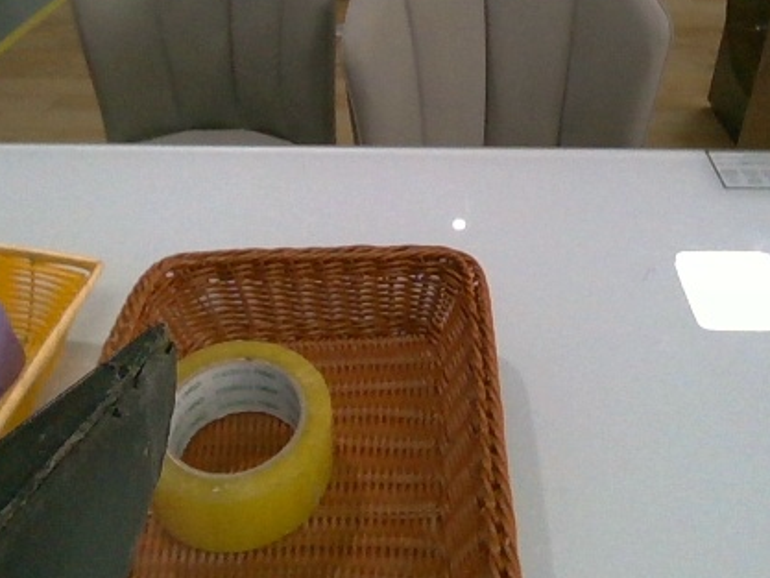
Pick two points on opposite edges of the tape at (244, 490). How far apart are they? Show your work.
True size: about 12.3 cm
Opposite edges: (230, 553), (268, 344)
Size in pixels = sqrt((268 - 230)^2 + (553 - 344)^2) = 212 px
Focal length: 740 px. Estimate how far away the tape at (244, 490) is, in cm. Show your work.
Depth = focal length * true size / size in pixels = 740 * 12.3 / 212 = 42.9 cm
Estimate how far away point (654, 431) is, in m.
0.50
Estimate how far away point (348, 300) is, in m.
0.55
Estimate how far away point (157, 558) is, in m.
0.41
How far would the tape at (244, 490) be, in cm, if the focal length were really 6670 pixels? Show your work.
Depth = focal length * true size / size in pixels = 6670 * 12.3 / 212 = 387.0 cm
